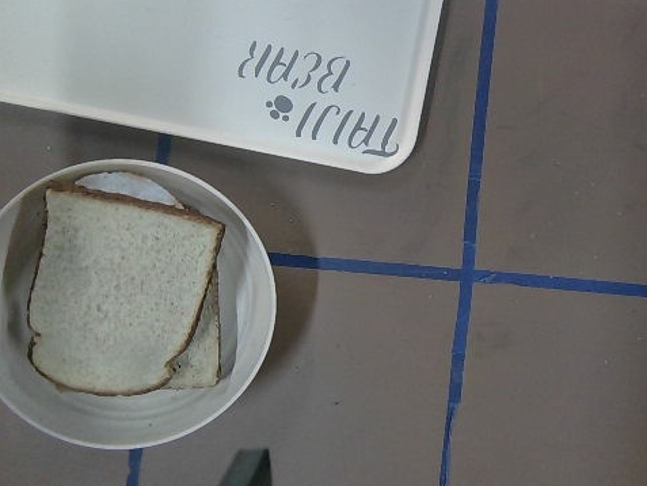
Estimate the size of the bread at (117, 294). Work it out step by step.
True span ≈ 14.7 cm
Opposite edges: (99, 393), (136, 200)
Apparent span = sqrt((136 - 99)^2 + (393 - 200)^2) = 197 px
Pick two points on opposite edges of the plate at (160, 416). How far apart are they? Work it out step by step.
True span ≈ 21.0 cm
Opposite edges: (126, 160), (126, 448)
Apparent span = 448 - 160 = 288 px
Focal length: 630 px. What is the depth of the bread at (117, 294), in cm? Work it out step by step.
Distance from the camera = focal length * true span / apparent span = 630 * 14.7 / 197 = 47.0 cm
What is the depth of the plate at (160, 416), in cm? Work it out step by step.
Distance from the camera = focal length * true span / apparent span = 630 * 21.0 / 288 = 45.9 cm
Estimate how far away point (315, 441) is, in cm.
49.7
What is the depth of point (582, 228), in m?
0.501
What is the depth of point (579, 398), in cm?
50.3
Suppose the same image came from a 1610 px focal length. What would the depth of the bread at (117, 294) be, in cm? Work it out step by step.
Distance from the camera = focal length * true span / apparent span = 1610 * 14.7 / 197 = 120.1 cm
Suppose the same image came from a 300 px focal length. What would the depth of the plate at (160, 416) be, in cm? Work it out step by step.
Distance from the camera = focal length * true span / apparent span = 300 * 21.0 / 288 = 21.9 cm
